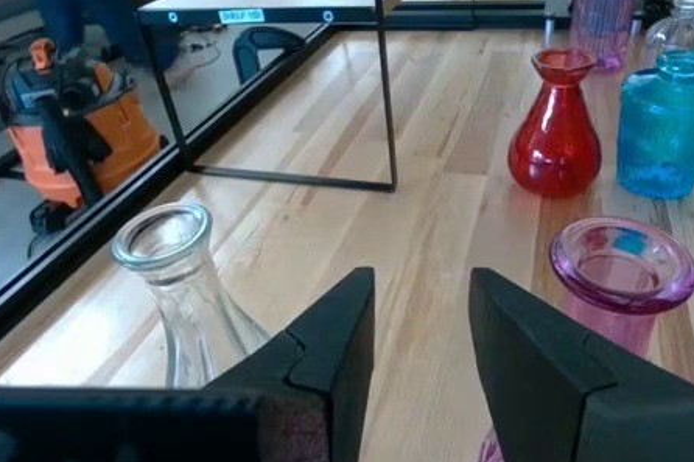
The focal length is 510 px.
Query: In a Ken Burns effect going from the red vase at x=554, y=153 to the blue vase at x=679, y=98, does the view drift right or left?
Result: right
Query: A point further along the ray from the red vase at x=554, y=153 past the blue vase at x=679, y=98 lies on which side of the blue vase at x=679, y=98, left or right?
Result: right
